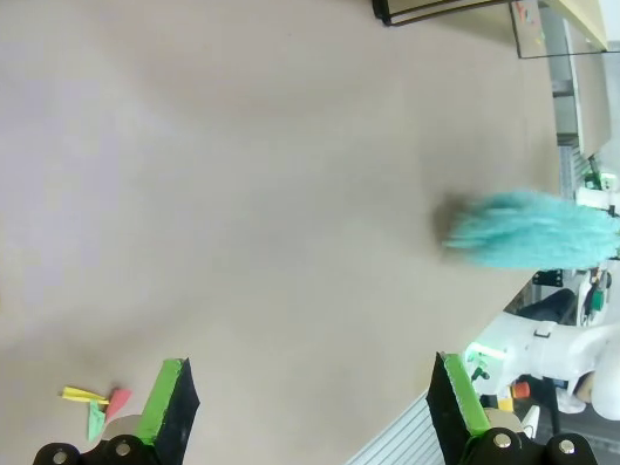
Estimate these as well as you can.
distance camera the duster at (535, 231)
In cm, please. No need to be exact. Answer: About 45 cm
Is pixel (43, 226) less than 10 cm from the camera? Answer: No
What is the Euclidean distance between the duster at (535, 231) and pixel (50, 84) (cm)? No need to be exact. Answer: About 48 cm
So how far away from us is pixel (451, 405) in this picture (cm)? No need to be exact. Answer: About 11 cm
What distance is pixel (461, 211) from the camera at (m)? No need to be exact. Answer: About 0.49 m
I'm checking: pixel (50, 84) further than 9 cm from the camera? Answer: Yes
